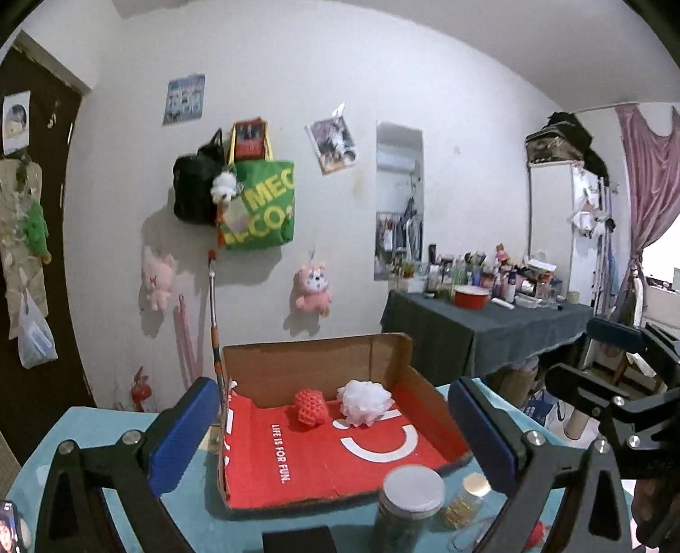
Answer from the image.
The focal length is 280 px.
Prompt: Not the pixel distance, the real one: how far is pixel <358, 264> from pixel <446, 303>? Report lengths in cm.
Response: roughly 47.9 centimeters

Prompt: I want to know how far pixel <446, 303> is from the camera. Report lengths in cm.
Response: roughly 121.2 centimeters

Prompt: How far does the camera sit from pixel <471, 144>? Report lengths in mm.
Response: roughly 1505 millimeters

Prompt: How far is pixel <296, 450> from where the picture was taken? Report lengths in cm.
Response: roughly 36.9 centimeters

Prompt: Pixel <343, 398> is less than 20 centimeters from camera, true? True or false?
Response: false

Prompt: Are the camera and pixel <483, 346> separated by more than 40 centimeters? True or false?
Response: true

